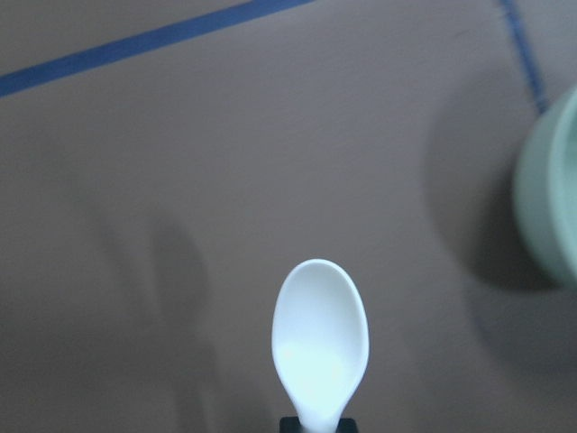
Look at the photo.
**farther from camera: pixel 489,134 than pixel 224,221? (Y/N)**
Y.

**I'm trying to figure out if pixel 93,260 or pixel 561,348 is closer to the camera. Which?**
Pixel 93,260.

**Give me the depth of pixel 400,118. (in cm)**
25.0 centimetres.

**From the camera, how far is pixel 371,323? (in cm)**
24.1 centimetres.

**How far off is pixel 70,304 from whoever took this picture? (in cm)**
21.0 centimetres.

